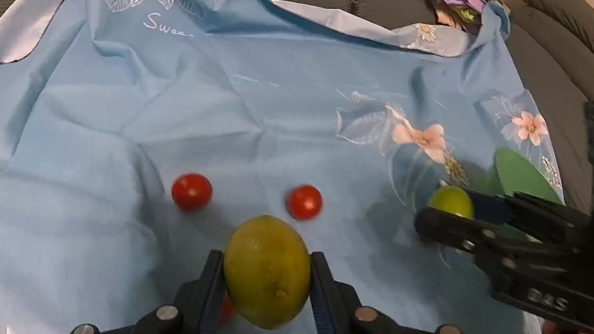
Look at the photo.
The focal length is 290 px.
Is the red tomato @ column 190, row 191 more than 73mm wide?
nope
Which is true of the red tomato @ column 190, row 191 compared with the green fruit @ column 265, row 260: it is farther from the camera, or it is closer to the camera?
farther
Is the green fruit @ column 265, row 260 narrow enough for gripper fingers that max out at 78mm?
yep
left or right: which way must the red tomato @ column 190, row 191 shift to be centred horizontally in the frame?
right
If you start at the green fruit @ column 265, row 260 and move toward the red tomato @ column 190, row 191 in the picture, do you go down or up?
up
